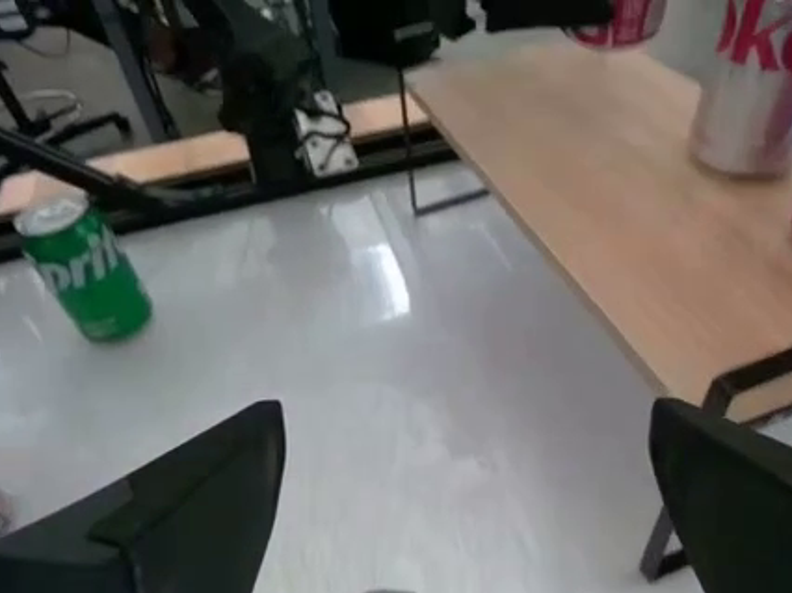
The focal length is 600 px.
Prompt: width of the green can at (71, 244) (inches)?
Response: 2.5 in

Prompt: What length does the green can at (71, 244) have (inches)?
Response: 5.1 in

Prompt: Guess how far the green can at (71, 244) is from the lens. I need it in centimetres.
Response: 46.7 cm

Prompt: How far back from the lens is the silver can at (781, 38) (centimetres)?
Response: 31.3 cm

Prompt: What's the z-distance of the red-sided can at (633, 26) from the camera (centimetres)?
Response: 38.0 cm

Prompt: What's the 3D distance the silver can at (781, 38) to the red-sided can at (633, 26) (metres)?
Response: 0.095 m

